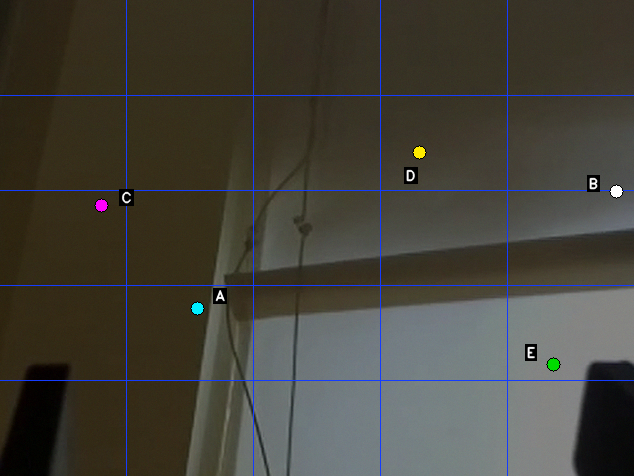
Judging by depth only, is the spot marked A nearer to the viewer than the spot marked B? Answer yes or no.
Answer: no
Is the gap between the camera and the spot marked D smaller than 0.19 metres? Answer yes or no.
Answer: no
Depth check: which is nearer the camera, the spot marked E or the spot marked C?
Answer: spot marked E
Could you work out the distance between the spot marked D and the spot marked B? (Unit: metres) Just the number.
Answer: 0.087
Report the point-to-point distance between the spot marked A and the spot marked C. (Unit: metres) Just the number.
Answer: 0.101
